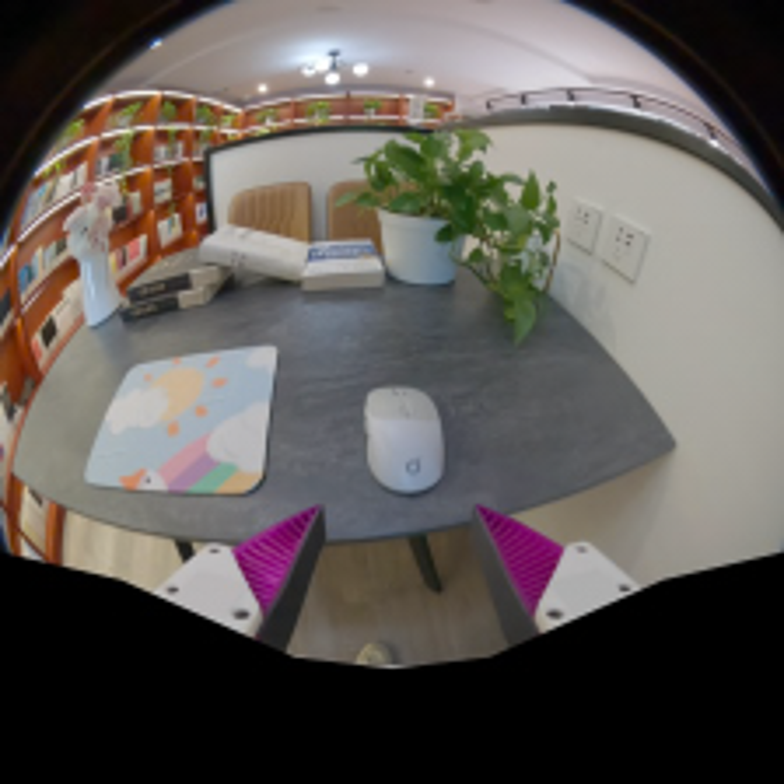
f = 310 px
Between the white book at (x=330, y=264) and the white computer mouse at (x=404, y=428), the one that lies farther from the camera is the white book.
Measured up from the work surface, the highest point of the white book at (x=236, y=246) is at 0.100 meters.
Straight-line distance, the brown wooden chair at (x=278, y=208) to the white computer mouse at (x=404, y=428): 1.343 meters.
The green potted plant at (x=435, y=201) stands 0.265 meters high.
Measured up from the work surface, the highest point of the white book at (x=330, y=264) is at 0.030 meters.
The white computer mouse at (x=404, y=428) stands 0.038 meters high.
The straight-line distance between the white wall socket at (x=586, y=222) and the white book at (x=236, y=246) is 0.630 meters.
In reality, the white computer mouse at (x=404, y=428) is 0.058 meters wide.
